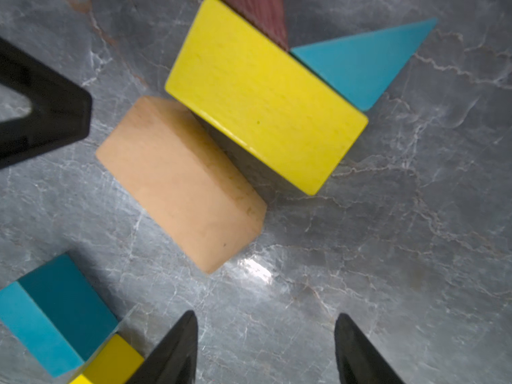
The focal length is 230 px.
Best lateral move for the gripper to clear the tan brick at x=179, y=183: right.
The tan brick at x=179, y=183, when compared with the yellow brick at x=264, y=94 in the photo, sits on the left.
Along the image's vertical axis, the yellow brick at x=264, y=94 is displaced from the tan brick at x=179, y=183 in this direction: up.
